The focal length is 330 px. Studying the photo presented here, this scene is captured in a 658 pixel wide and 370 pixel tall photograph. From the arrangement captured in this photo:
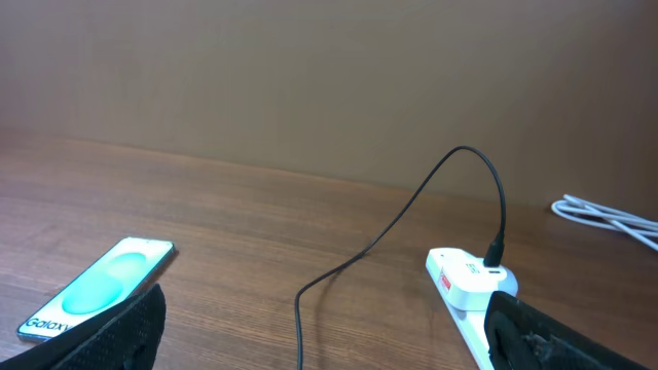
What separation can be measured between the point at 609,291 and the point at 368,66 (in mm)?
456

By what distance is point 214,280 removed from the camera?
36.4 cm

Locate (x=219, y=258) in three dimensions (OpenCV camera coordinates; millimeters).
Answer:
(-127, 89, 397)

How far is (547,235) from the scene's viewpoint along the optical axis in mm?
517

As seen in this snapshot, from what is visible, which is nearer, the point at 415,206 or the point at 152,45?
the point at 415,206

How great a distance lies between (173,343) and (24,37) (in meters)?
0.717

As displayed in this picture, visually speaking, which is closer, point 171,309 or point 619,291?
point 171,309

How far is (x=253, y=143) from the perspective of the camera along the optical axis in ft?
2.135

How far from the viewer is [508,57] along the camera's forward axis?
51.3 cm

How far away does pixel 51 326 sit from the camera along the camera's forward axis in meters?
0.284

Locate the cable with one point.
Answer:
(387, 232)

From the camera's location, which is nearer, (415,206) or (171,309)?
(171,309)

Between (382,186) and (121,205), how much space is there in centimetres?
42.9

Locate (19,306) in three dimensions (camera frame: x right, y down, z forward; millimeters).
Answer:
(-287, 115, 310)

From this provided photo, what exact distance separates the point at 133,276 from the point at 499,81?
575 mm

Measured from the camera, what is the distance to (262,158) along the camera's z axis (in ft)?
2.168

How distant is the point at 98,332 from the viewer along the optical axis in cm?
6.8

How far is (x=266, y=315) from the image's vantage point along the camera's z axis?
0.326m
